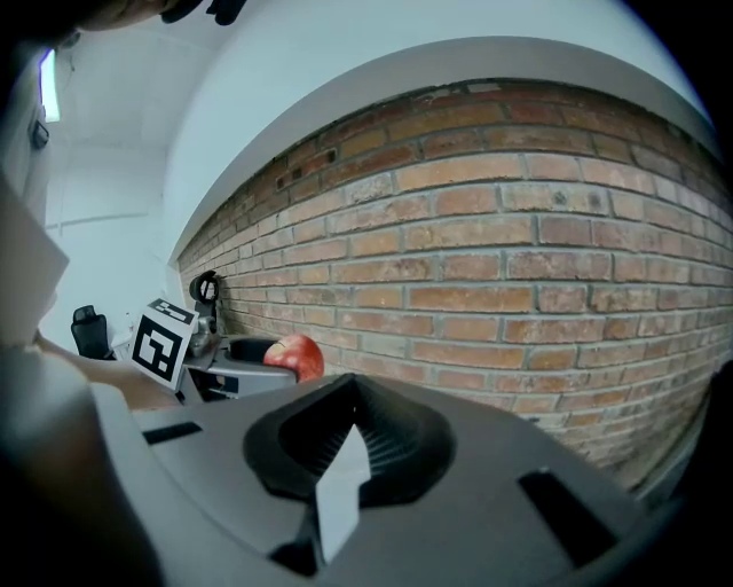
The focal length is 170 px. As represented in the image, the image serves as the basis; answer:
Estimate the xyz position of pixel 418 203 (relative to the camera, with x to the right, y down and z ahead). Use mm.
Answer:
(100, -164, 291)

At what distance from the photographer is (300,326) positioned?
20.00 inches

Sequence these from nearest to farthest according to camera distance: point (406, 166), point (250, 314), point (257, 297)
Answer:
point (406, 166), point (257, 297), point (250, 314)

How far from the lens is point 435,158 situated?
0.839ft

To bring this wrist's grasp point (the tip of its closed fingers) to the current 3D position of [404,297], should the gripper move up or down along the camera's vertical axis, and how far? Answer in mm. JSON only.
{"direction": "up", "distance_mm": 43}

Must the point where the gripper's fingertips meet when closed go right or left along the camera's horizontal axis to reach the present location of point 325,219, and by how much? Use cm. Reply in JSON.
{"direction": "left", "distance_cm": 8.5}

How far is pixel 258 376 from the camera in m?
0.152

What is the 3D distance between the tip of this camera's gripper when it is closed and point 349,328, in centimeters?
31.8

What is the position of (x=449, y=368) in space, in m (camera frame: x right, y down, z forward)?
(0.177, 0.158, 0.324)

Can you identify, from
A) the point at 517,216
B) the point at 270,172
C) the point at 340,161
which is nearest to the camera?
the point at 517,216

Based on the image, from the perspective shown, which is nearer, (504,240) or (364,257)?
(504,240)

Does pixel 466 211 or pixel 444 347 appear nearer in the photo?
pixel 466 211

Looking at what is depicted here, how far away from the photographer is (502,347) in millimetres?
267

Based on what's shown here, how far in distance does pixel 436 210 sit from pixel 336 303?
0.302 meters

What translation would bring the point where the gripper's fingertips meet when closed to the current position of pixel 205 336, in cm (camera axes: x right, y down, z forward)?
(-18.3, -0.1, 5.5)

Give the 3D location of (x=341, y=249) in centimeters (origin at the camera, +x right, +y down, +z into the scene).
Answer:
(-5.1, -9.9, 38.6)

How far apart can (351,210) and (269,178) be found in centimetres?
33.8

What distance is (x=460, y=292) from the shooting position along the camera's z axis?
0.289 metres

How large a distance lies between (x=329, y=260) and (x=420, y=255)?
8.52 inches

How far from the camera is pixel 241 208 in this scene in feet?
1.804

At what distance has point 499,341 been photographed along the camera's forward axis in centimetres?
26.8

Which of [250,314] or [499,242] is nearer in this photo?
[499,242]

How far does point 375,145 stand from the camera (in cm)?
29.6

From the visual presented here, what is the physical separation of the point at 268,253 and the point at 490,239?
0.589 meters

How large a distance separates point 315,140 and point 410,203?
312 millimetres

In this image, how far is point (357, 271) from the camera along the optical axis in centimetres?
37.8

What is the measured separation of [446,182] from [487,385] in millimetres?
403
